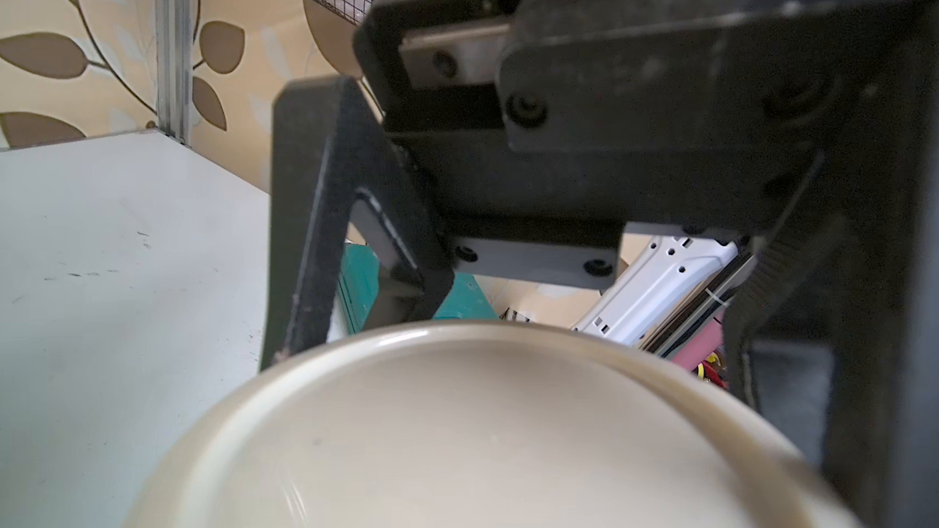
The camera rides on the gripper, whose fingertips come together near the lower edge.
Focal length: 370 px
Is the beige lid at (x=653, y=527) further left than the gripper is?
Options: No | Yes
No
